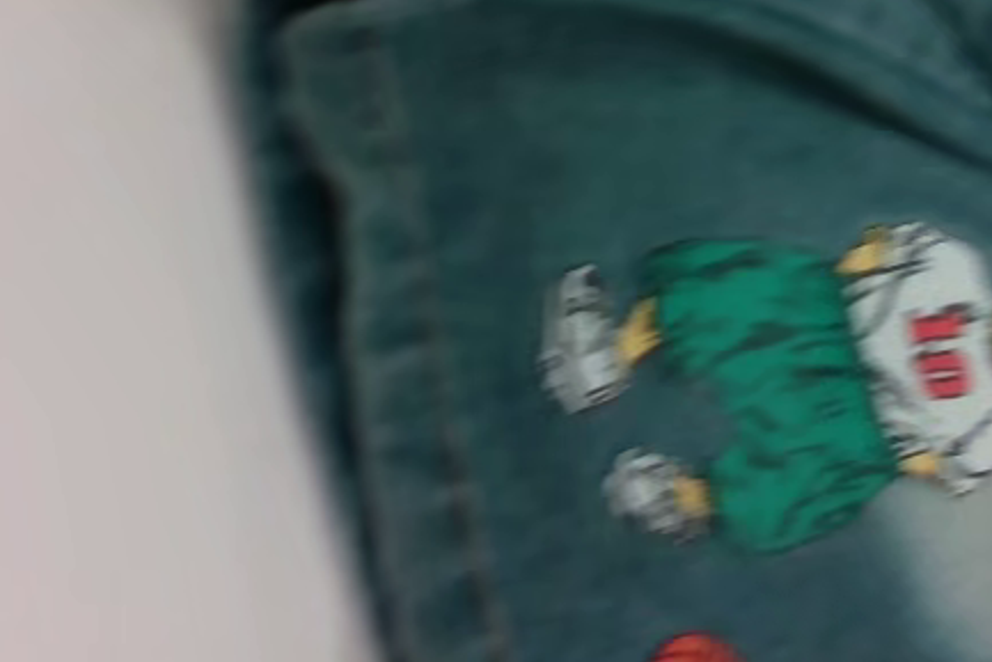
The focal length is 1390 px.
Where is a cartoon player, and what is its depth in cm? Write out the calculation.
Location: (871, 367)
Edges: (827, 263), (848, 521)
Span in the image = sqrt((848 - 827)^2 + (521 - 263)^2) = 259 px
Actual span: about 5.0 cm
Distance from the camera = focal length * actual span / span in the image = 1390 * 5.0 / 259 = 26.8 cm
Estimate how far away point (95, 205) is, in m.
0.186
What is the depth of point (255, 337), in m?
0.197
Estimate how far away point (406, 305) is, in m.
0.207
